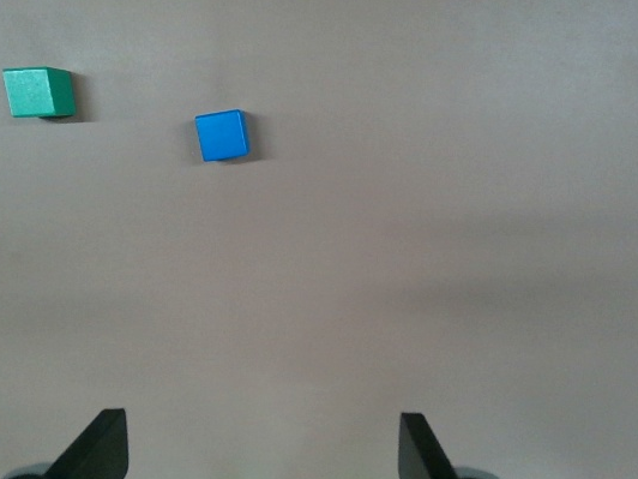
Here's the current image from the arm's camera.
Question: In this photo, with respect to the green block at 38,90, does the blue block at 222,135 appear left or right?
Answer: Right

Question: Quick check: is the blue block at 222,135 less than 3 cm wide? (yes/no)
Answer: No

